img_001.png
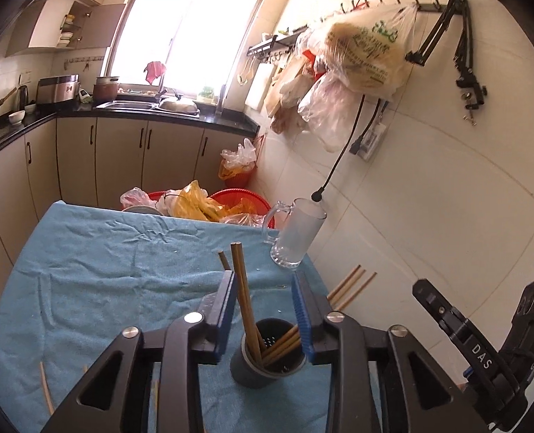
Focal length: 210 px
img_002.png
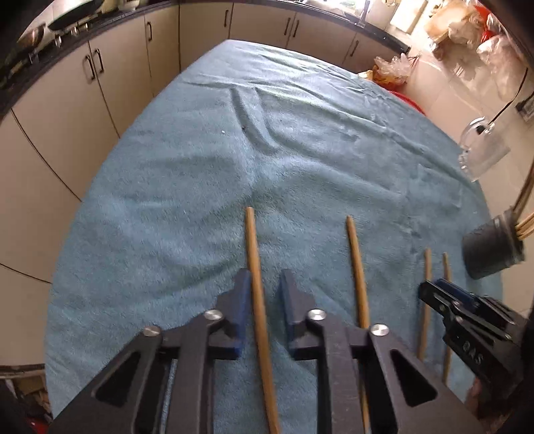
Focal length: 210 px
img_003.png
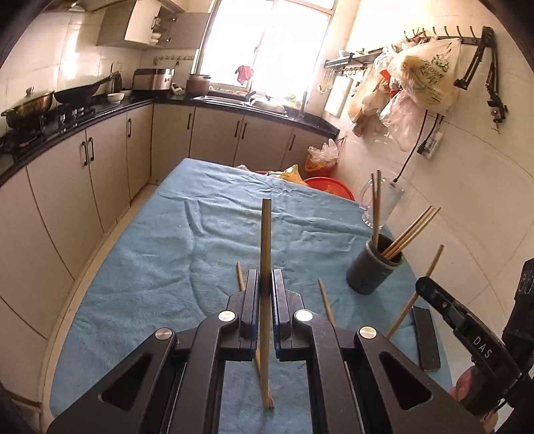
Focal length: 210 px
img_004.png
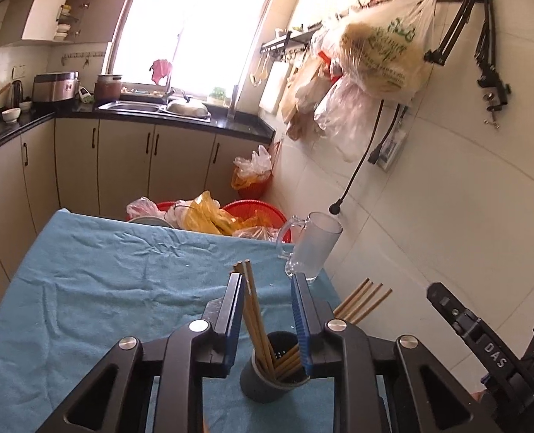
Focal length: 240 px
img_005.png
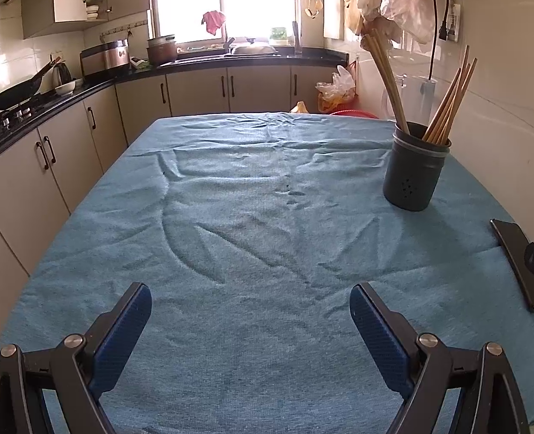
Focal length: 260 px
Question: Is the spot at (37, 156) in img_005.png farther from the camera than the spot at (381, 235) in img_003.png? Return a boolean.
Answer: true

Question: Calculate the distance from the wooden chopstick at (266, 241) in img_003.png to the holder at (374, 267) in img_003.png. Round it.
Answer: 29 centimetres

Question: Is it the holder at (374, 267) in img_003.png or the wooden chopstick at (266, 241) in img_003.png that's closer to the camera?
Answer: the wooden chopstick

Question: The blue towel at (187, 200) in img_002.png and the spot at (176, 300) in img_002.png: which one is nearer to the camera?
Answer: the spot at (176, 300) in img_002.png

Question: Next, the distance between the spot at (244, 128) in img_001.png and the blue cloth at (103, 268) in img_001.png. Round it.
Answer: 124 centimetres

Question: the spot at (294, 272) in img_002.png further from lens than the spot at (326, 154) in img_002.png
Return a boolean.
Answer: false

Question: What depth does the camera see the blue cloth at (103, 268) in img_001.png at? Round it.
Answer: 30 centimetres

